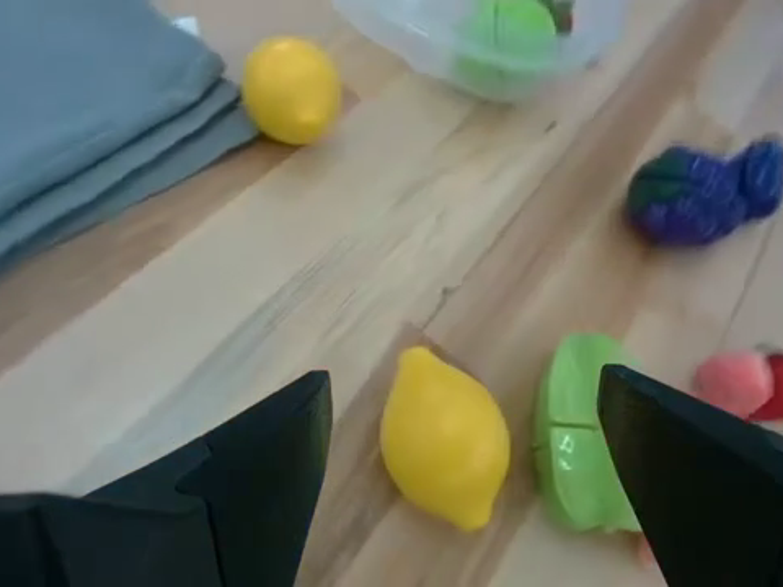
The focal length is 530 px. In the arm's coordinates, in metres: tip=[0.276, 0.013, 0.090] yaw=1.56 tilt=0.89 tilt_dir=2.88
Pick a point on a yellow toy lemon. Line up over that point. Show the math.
Yellow toy lemon: at (444, 426)
Going straight down, the gripper lands at: (380, 464)
Error right in the image: about 0.017 m
Error up in the image: about 0.010 m
Image right, in the arm's axes = (cos(yaw), sin(yaw)) = (cos(1.56), sin(1.56)) = (0.011, 1.000)
Image up, in the arm's axes = (-sin(yaw), cos(yaw)) = (-1.000, 0.011)
Move = error right * image right + error up * image up = 0.017 * (0.011, 1.000) + 0.010 * (-1.000, 0.011) = (-0.010, 0.017) m
Goal = tip + move = (0.276, 0.013) + (-0.010, 0.017) = (0.266, 0.030) m
Length of the move = sqrt((-0.010)^2 + 0.017^2) = 0.01972 m
Lined up to begin with (within 0.02 m)? 0.01972 < 0.02, so yes
